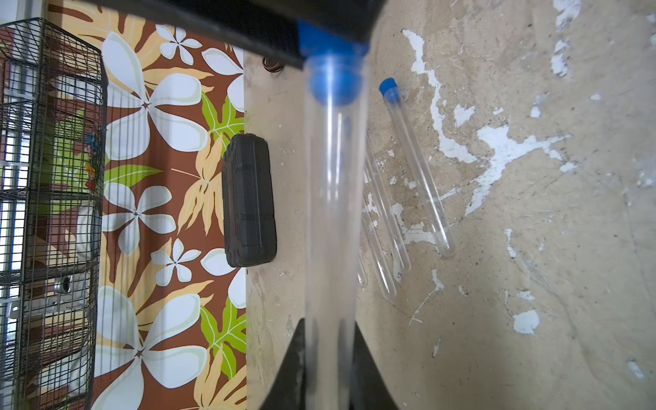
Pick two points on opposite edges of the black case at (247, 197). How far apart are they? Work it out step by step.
Real size ≈ 24.0 cm
Opposite edges: (245, 134), (251, 265)
Size in the image = √((251 - 245)² + (265 - 134)²) = 131 px
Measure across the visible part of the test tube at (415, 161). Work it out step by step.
Real size ≈ 16.3 cm
Opposite edges: (386, 79), (450, 256)
Size in the image = √((450 - 386)² + (256 - 79)²) = 188 px
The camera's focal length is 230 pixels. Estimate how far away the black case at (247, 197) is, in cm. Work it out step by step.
Distance from the camera = focal length × real size / size in the image = 230 × 24.0 / 131 = 42.1 cm
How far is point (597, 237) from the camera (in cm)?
12.4
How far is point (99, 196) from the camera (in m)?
0.42
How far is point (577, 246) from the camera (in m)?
0.13
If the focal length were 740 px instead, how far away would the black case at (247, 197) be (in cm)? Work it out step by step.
Distance from the camera = focal length × real size / size in the image = 740 × 24.0 / 131 = 135.6 cm
